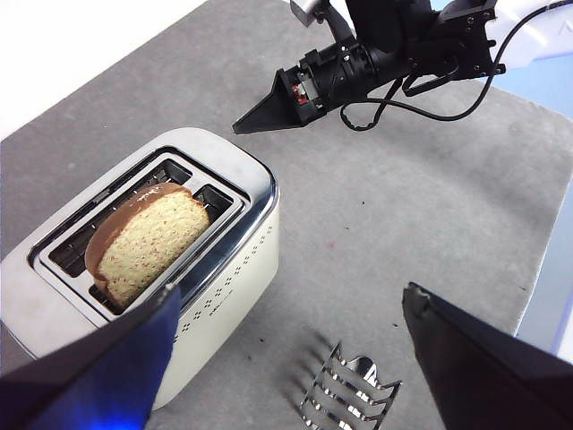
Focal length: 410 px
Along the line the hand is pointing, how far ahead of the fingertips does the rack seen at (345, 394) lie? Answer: 24.7 centimeters or so.
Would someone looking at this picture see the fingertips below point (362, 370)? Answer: No.
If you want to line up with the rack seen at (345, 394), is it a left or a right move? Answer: Right.
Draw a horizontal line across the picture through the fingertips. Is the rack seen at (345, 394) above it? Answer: No.
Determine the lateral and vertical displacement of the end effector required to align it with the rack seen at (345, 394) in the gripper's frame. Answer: Go 5.9 centimeters to the right and 28.0 centimeters down.
